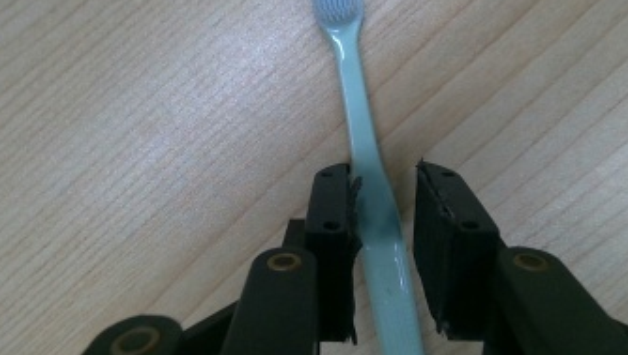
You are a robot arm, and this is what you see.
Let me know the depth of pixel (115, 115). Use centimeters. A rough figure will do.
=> Approximately 12 cm.
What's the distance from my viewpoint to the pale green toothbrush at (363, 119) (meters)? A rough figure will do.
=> Around 0.11 m.
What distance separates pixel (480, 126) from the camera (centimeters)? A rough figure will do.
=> Roughly 11 cm from the viewpoint.
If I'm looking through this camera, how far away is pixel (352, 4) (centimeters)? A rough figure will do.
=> About 10 cm from the camera.
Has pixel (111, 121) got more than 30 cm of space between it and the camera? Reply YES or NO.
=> NO
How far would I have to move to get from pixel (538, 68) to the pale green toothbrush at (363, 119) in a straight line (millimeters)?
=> I get 48 mm.
